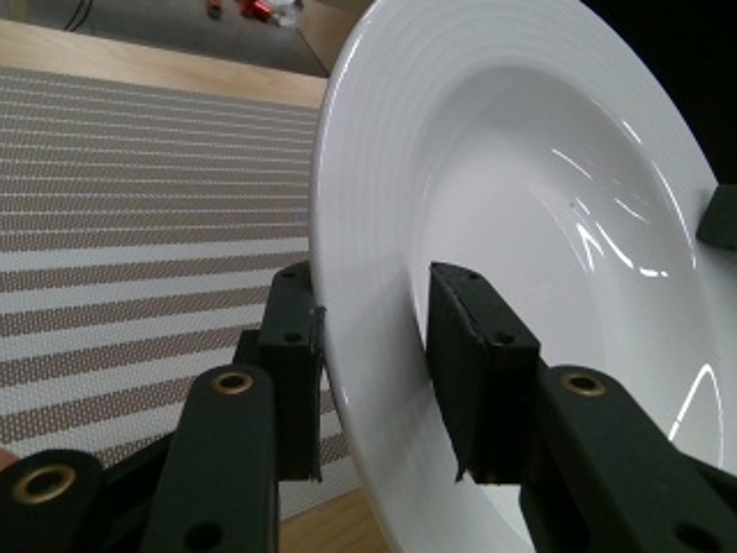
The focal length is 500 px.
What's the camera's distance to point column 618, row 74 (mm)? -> About 188 millimeters from the camera.
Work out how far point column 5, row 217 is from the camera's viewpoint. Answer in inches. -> Depth: 8.9 inches.
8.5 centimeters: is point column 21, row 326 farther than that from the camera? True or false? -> True.
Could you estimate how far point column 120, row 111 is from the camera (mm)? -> About 315 millimeters from the camera.
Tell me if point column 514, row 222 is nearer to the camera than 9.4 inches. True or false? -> True.
